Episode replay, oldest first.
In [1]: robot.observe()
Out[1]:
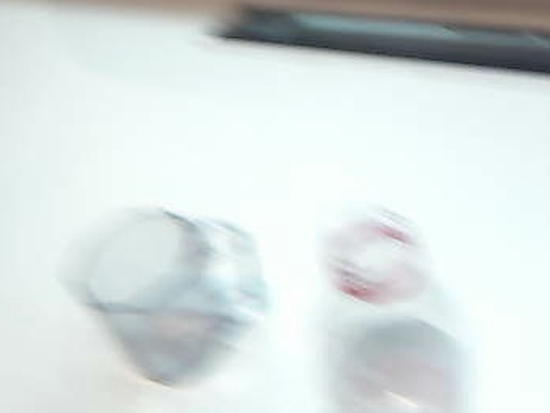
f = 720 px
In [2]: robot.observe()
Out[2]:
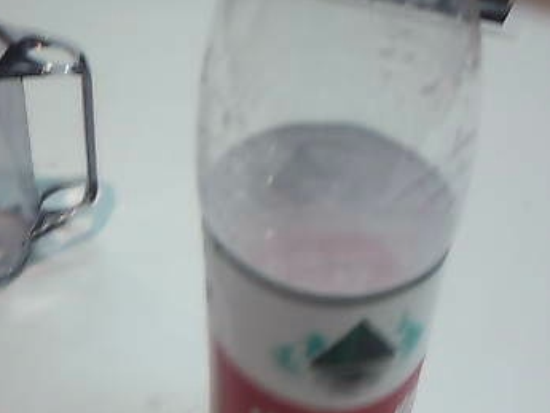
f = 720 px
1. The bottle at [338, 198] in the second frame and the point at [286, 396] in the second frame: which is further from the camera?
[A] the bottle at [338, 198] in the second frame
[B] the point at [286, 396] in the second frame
[B] the point at [286, 396] in the second frame
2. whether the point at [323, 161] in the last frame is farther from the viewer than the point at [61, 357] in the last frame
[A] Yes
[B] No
[B] No
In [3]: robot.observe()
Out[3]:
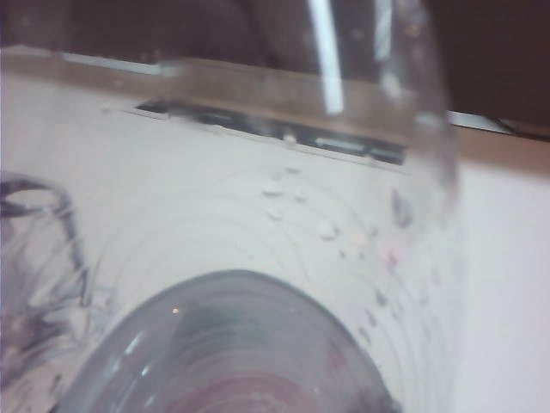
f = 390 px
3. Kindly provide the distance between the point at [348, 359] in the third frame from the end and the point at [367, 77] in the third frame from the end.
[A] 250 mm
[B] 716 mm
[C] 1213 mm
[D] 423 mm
[D] 423 mm
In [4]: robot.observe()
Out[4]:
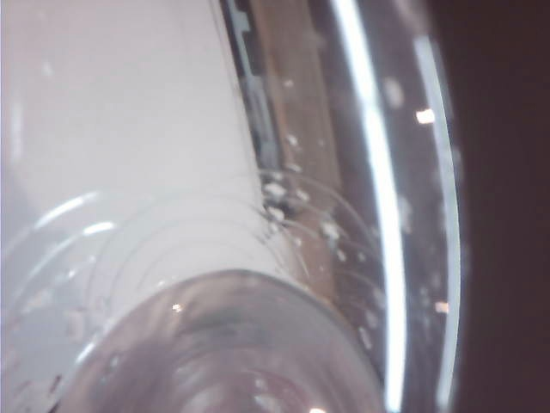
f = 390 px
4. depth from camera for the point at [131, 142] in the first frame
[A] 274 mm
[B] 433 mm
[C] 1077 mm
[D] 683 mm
[D] 683 mm
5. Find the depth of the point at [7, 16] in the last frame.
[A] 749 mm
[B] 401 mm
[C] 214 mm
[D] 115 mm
[C] 214 mm
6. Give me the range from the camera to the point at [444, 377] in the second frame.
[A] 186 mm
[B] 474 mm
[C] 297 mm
[C] 297 mm
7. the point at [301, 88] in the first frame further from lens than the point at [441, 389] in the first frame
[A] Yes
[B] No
[A] Yes
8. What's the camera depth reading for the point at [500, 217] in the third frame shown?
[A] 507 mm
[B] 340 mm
[B] 340 mm
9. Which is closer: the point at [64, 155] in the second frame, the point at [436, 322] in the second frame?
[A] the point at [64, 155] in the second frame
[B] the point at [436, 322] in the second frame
[B] the point at [436, 322] in the second frame
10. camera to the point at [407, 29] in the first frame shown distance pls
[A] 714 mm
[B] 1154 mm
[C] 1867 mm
[A] 714 mm
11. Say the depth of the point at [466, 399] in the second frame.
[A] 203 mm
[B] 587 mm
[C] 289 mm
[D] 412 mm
[C] 289 mm
